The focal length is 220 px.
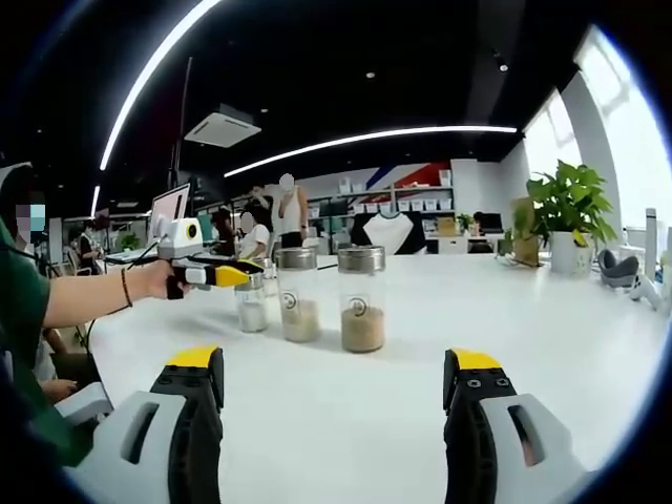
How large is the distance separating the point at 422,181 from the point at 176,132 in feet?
15.735

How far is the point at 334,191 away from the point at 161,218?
16.647ft

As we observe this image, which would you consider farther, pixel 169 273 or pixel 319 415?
pixel 169 273

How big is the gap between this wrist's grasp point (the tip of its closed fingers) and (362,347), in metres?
0.128

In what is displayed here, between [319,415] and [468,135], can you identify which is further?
[468,135]

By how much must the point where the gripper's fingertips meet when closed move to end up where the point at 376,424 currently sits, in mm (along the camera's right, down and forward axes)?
(21, 73, 1)

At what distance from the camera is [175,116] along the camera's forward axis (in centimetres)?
206.2

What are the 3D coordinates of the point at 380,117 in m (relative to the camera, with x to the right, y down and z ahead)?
(0.743, -2.126, 2.987)

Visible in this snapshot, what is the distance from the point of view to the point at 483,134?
124.15 inches

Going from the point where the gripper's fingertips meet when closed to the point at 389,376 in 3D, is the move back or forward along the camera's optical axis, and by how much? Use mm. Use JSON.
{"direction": "forward", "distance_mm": 64}

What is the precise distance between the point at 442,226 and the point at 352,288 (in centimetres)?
303.2

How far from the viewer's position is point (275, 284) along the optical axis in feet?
2.081

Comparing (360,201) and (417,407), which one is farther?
(360,201)

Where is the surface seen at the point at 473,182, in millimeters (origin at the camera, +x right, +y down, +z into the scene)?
(3015, -1525, 3976)

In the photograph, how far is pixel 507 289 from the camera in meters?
0.394

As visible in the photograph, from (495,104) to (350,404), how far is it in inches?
149.86

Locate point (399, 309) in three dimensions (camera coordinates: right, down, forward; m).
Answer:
(0.117, 0.100, 0.376)

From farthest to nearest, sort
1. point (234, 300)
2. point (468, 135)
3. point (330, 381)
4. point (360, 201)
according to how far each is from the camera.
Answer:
1. point (360, 201)
2. point (468, 135)
3. point (234, 300)
4. point (330, 381)

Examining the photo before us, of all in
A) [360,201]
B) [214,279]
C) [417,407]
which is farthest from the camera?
[360,201]

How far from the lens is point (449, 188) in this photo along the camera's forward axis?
4.198 meters

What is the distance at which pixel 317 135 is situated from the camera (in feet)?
11.811

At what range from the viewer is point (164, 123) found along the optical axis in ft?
6.895

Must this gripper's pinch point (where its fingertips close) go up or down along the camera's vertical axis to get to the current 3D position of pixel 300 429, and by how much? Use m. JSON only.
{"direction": "down", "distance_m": 0.076}

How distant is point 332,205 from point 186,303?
382.4 cm

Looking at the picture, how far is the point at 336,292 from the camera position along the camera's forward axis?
0.518 metres

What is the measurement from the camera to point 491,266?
0.654 metres

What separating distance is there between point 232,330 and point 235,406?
7.15 inches
